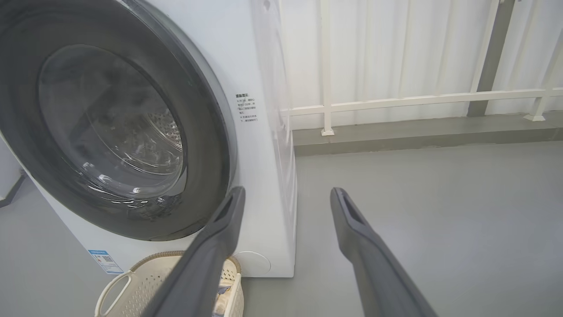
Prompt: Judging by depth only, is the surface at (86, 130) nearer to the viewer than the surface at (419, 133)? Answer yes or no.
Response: yes

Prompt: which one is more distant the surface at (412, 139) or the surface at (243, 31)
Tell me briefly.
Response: The surface at (412, 139) is the more distant one.

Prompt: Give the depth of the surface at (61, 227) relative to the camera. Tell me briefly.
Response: I'd say 85.8 cm.

